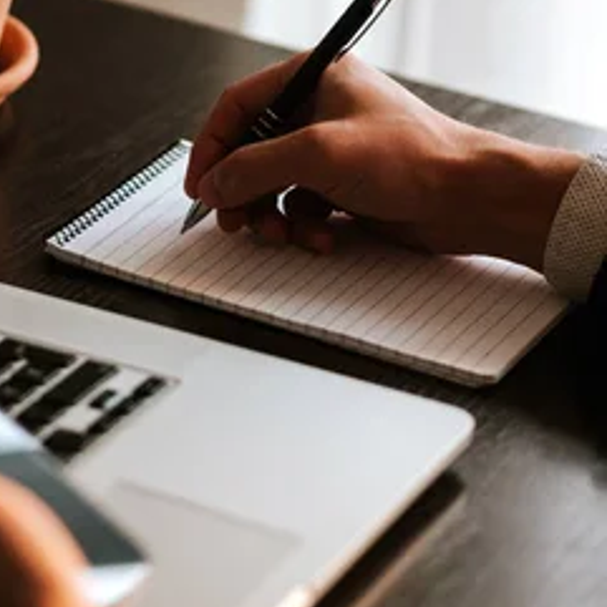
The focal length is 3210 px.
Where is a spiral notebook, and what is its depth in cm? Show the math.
Position in the image: (321, 288)
Edges: (64, 227), (542, 333)
Apparent size = √((542 - 64)² + (333 - 227)²) = 490 px
Real size ≈ 18.2 cm
Depth = focal length · real size / apparent size = 3210 · 18.2 / 490 = 119.2 cm
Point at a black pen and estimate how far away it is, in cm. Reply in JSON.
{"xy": [313, 71], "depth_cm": 124.1}
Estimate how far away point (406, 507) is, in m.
1.065
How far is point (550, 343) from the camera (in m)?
1.168
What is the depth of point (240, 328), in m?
1.168
